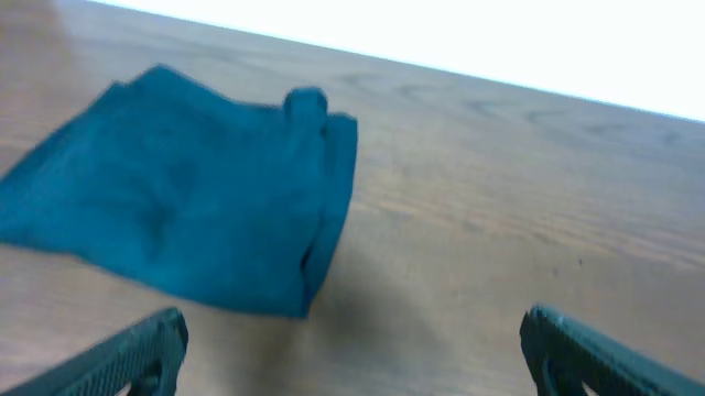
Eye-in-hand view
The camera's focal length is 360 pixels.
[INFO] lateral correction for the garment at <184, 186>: 157 mm left.
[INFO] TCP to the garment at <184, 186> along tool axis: 231 mm.
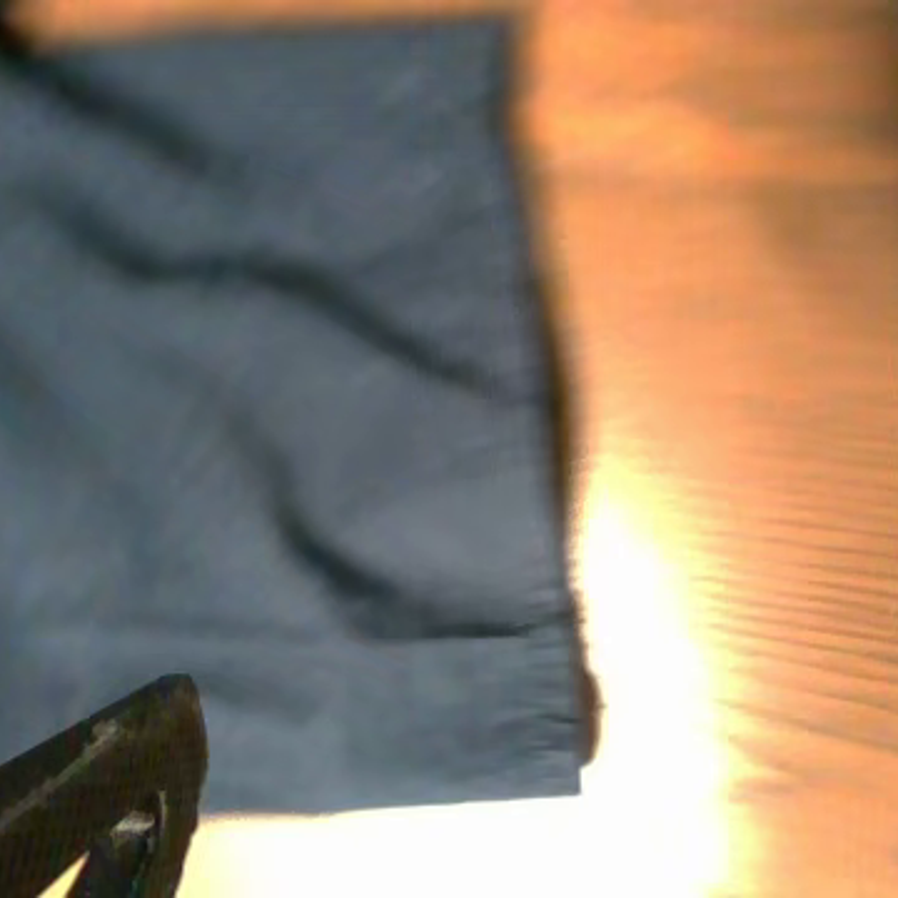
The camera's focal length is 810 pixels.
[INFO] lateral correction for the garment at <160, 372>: 142 mm left.
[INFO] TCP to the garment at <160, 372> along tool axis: 196 mm.
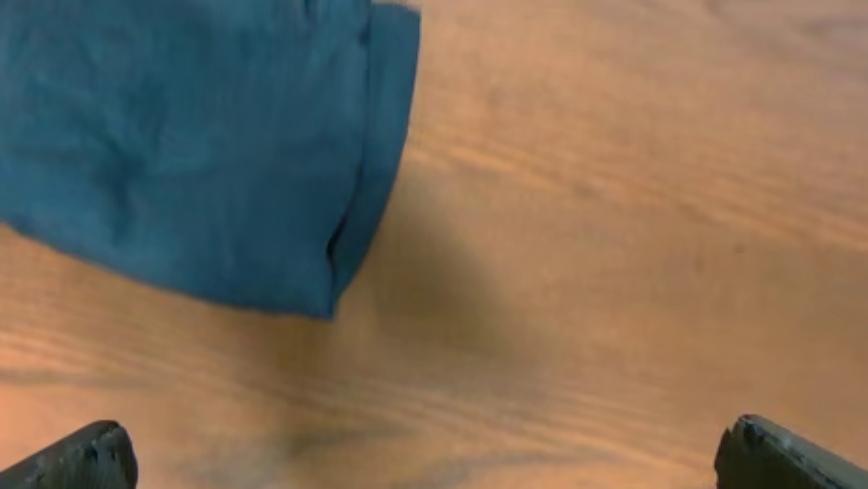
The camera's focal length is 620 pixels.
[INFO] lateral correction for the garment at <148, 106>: 173 mm left.
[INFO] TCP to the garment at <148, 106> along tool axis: 309 mm.
